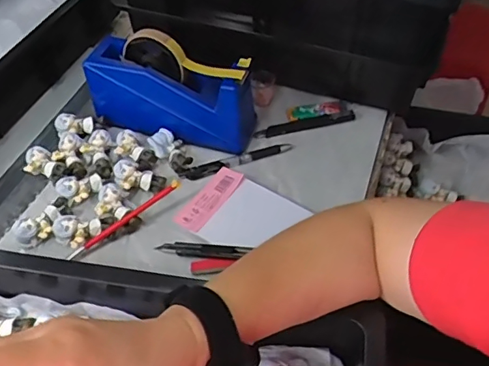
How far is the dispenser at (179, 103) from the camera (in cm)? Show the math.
Opposite edges: (86, 79), (254, 108)
Real span ~ 21.0 cm
Span in pixels = sqrt((254 - 86)**2 + (108 - 79)**2) = 170 px
Focal length ~ 500 px
Depth = focal length * real span / span in pixels = 500 * 21.0 / 170 = 61.8 cm
